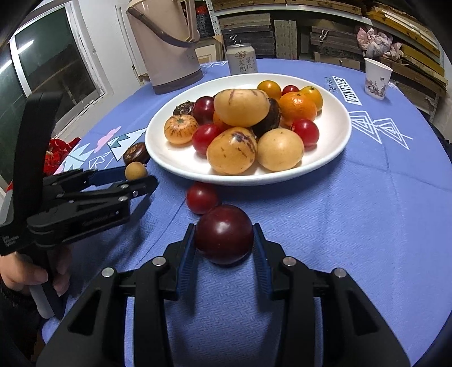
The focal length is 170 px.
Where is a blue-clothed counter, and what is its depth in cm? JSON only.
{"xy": [353, 214], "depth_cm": 11.7}
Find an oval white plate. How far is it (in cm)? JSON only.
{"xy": [343, 132], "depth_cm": 13.8}
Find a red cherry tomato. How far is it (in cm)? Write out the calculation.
Pixel: (201, 197)
Endpoints: (187, 205), (214, 188)
Apparent span = sqrt((214 - 187)^2 + (205 - 188)^2) = 32 px
Real span: about 2.7 cm
Distance from the camera = focal length * real span / apparent span = 170 * 2.7 / 32 = 14.3 cm
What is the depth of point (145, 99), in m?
0.424
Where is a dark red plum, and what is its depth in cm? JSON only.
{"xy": [224, 234], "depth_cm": 10.1}
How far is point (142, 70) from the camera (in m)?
1.184
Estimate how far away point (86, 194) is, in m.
0.104
